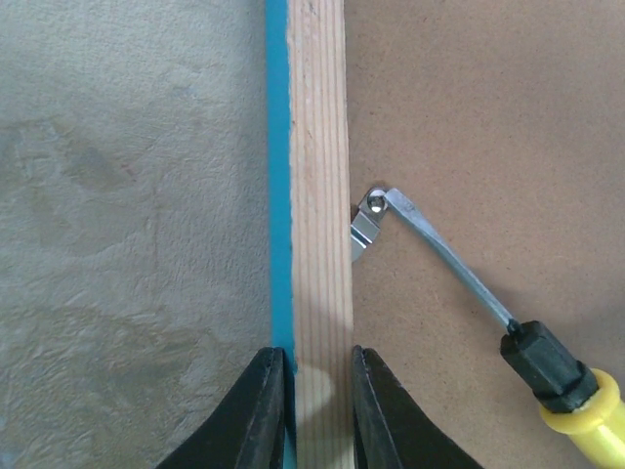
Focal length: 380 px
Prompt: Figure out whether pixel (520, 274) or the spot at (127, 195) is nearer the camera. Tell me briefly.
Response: The spot at (127, 195) is in front.

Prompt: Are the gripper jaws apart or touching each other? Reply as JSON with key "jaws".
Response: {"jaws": "apart"}

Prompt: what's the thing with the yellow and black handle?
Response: It looks like a screwdriver with a metal shaft.

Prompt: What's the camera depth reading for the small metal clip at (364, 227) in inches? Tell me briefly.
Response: It's 4.0 inches away.

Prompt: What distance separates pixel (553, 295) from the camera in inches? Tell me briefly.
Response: I'd say 5.0 inches.

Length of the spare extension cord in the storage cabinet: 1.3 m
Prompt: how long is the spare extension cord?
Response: 1.3 m

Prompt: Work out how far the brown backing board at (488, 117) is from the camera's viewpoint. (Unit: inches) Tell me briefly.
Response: I'd say 4.6 inches.

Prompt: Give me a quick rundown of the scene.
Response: A wooden strip with a blue side runs down the middle, between a mottled grey surface on the left and a plain brown one on the right. A hand tool rests on the brown side with its tip at a small metal piece against the wood. Two dark gripper fingers come in from the bottom edge.

